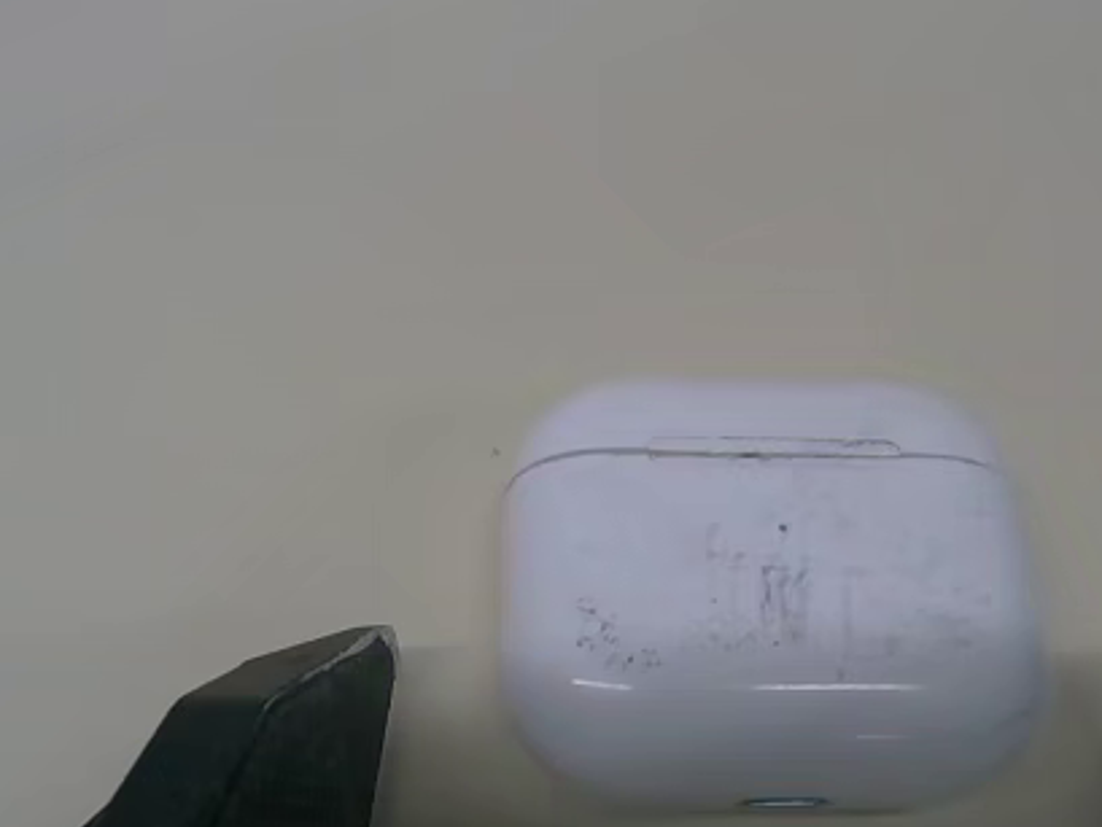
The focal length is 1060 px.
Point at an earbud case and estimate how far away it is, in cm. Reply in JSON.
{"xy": [761, 593], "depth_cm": 9.2}
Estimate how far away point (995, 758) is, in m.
0.094
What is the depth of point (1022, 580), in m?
0.097
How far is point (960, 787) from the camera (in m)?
0.095
